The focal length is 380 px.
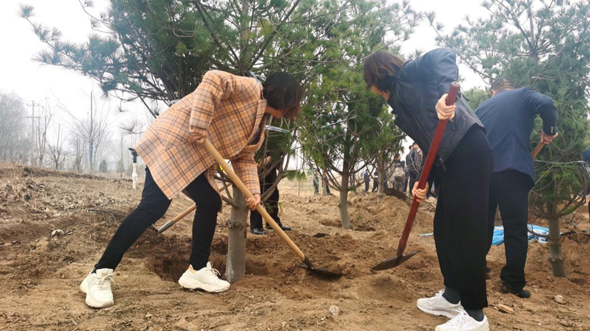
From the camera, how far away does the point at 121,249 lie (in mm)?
2066

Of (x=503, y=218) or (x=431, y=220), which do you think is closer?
(x=503, y=218)

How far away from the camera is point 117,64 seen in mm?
2545

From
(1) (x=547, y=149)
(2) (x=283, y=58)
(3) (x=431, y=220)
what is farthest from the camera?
(3) (x=431, y=220)

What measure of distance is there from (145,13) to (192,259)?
157 centimetres

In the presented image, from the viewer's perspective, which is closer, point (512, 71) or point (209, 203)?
point (209, 203)

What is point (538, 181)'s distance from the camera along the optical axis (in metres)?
3.36

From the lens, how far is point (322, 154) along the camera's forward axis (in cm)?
520

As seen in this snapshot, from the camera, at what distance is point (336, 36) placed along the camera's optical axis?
15.8 feet

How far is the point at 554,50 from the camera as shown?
362 cm

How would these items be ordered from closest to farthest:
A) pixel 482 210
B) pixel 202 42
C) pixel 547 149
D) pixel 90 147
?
pixel 482 210, pixel 202 42, pixel 547 149, pixel 90 147

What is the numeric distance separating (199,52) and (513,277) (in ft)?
8.35

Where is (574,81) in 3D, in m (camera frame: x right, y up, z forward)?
(2.52, 0.75, 3.39)

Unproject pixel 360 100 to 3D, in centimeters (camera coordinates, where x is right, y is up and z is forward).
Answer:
(79, 78, 450)

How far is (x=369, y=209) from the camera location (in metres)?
7.33

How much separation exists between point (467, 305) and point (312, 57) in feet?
6.76

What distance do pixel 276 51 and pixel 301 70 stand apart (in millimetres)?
239

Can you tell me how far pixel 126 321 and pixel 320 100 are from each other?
255 centimetres

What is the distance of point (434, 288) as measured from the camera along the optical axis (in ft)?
8.59

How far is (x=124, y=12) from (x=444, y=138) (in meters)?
2.05

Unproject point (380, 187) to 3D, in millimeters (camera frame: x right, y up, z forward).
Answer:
(1735, -444, 7676)

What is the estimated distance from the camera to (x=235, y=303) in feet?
6.95

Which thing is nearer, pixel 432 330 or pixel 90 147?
pixel 432 330
